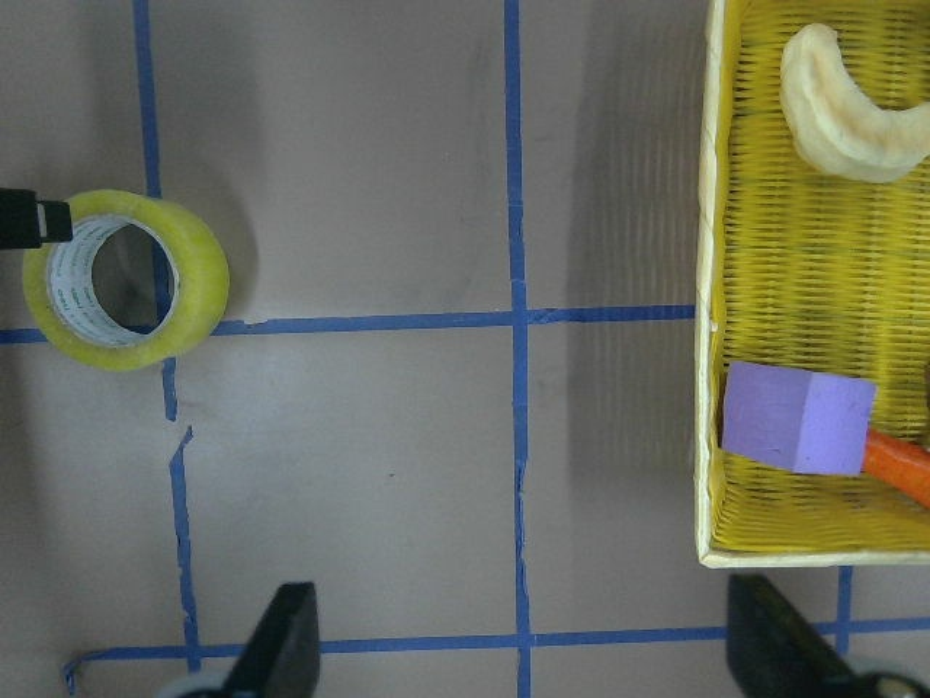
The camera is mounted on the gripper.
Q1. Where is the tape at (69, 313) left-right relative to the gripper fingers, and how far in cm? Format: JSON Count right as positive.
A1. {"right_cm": -26.3}

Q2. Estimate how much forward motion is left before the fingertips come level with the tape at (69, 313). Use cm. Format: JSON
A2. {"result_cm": 27.0}

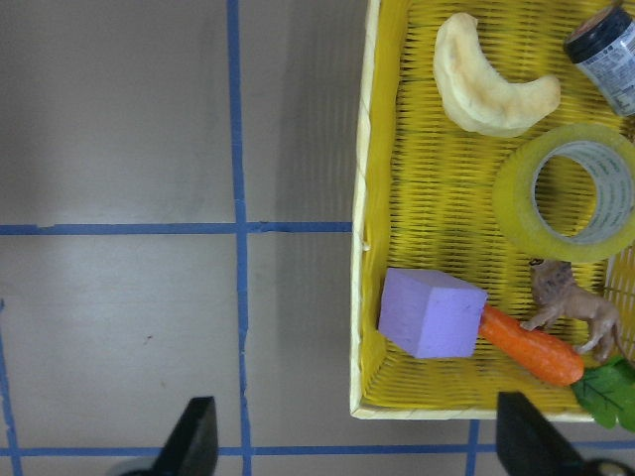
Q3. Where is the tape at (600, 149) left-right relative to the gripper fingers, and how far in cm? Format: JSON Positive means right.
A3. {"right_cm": 21.4}

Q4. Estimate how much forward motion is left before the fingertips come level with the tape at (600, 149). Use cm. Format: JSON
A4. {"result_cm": 22.4}

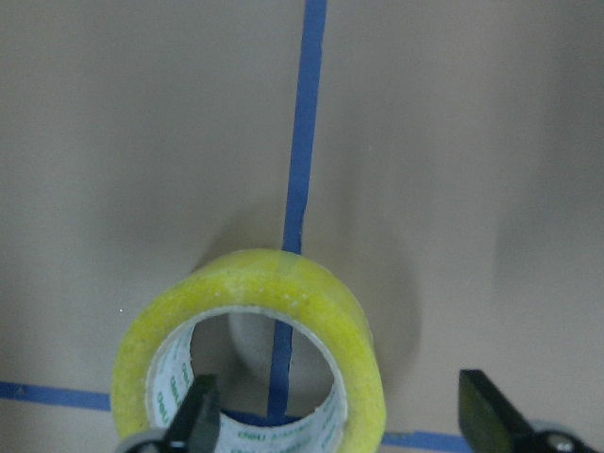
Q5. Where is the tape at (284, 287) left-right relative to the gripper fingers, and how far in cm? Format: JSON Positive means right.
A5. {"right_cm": -1.9}

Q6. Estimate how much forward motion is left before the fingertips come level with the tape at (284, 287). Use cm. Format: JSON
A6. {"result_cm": 0.7}

